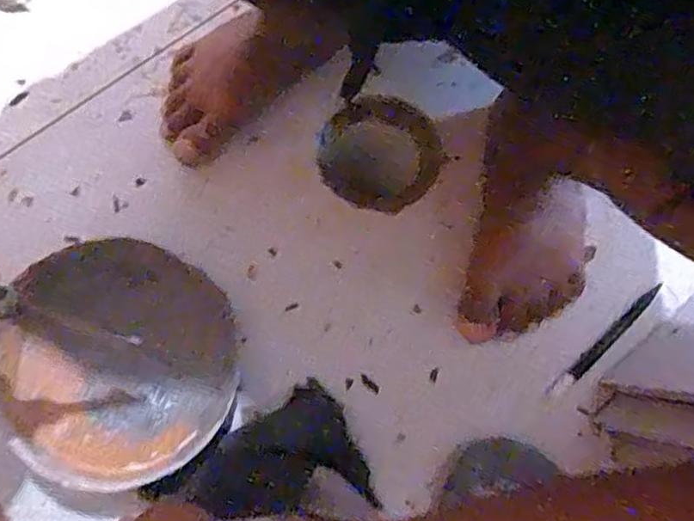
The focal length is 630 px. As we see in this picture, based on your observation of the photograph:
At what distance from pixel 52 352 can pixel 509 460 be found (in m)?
0.387

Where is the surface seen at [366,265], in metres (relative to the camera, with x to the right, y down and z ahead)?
(0.017, 0.004, 0.566)

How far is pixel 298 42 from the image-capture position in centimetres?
58.9

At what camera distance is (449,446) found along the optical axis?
0.532 meters

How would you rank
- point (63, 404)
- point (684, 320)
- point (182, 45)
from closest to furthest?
point (63, 404) → point (684, 320) → point (182, 45)

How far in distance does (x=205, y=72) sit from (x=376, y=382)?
32.1 centimetres

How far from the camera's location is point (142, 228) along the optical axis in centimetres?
55.5

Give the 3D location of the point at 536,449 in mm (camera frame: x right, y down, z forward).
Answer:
(155, 156, 528)

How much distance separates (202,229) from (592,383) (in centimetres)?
37.0

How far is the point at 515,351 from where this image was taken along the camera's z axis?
55.4 centimetres

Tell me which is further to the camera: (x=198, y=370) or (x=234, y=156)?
(x=234, y=156)

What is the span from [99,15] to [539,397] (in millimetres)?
555

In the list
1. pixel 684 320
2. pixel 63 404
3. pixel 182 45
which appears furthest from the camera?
pixel 182 45

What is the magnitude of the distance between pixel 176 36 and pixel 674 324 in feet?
1.741

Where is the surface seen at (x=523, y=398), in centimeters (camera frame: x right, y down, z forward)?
(14.9, 11.7, 54.3)

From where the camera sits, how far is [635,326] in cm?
57.4

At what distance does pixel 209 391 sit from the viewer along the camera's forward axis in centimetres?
51.7

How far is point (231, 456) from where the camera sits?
19.94 inches

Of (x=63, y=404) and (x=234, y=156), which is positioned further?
(x=234, y=156)

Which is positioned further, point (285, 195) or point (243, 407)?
point (285, 195)

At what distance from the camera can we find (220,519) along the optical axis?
49.6 cm

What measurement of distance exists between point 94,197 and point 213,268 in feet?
0.433

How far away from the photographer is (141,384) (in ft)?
1.683
